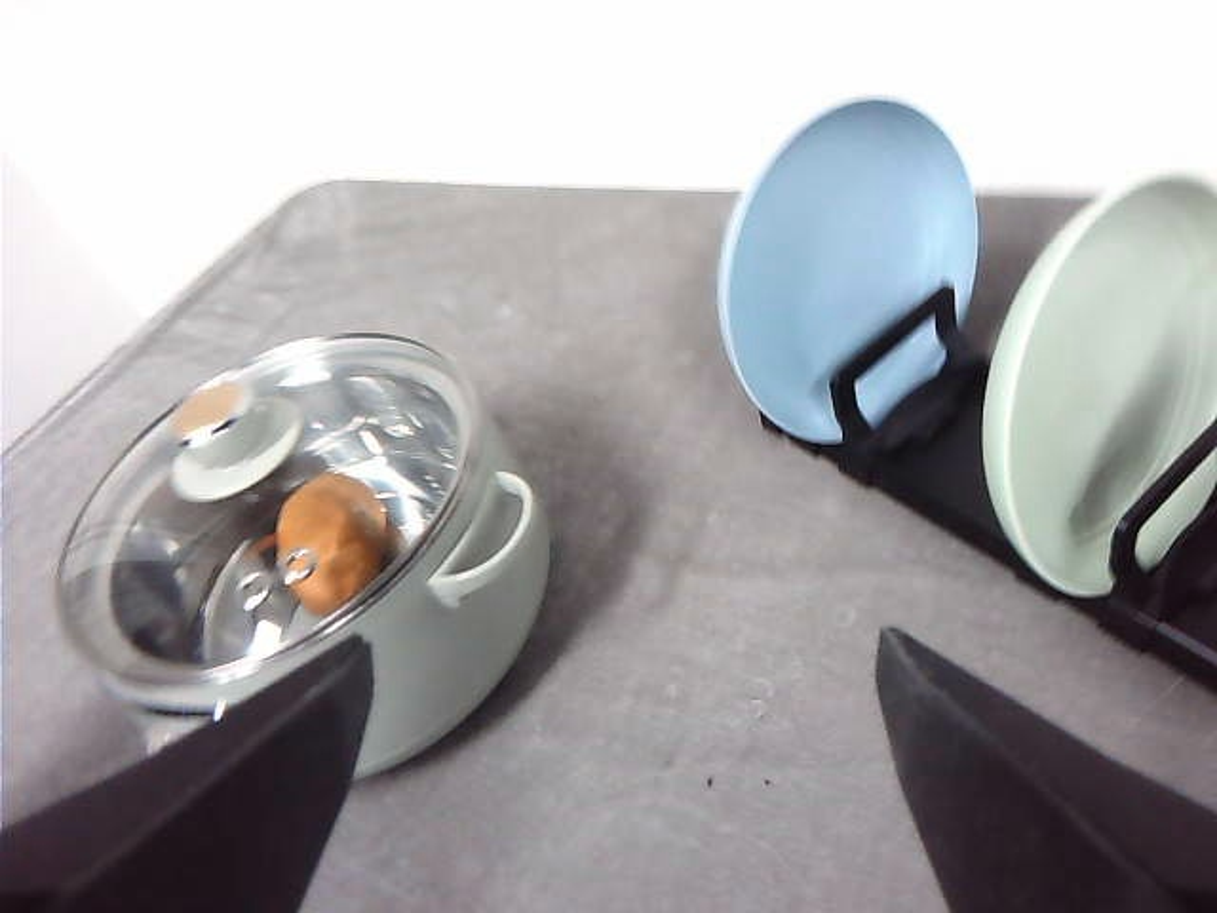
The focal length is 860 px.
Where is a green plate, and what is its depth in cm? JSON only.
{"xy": [1103, 381], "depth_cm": 42.7}
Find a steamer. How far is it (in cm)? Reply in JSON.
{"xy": [312, 569], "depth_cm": 48.2}
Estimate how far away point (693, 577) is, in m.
0.525
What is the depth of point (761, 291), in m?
0.488
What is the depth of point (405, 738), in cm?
45.2
